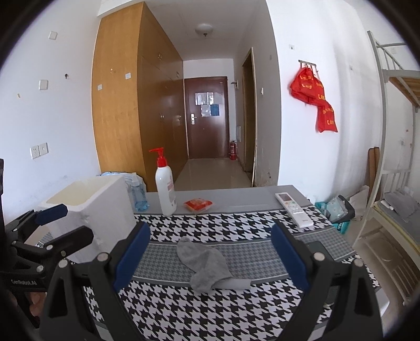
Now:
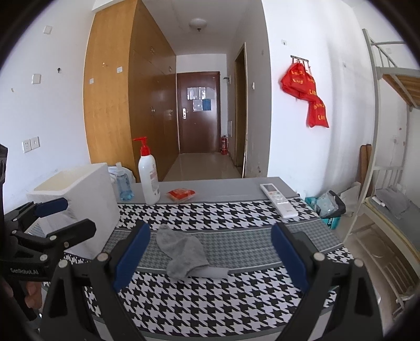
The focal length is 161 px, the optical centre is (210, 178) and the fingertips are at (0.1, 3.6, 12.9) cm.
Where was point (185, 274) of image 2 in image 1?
[210, 286]
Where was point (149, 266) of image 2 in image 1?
[171, 279]
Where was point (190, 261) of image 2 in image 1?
[214, 274]
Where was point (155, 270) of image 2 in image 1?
[178, 283]
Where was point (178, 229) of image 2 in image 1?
[198, 241]
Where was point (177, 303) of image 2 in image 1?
[202, 315]
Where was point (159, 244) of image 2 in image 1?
[181, 257]
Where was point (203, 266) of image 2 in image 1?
[226, 278]
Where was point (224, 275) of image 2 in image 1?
[247, 286]
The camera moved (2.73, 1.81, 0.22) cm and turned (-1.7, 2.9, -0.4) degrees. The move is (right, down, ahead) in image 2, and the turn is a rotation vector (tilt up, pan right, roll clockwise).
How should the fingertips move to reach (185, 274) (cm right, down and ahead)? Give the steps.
Match in image 1: (210, 286)
Lens distortion: too large to triangulate
Depth: about 22.0 cm
Right of the camera: about -4.0 cm
Down from the camera: about 15.1 cm
Offset = (right, down, depth) - fingertips = (-4.0, 15.1, 22.0) - (0.1, 3.6, 12.9) = (-4.1, 11.5, 9.1) cm
Between the fingers? no
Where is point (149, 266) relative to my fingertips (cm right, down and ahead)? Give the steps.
Match in image 1: (171, 279)
Lens distortion: too large to triangulate
Depth: about 25.4 cm
Right of the camera: about -11.4 cm
Down from the camera: about 16.5 cm
Offset = (right, down, depth) - fingertips = (-11.4, 16.5, 25.4) - (0.1, 3.6, 12.9) = (-11.5, 12.9, 12.5) cm
Between the fingers? no
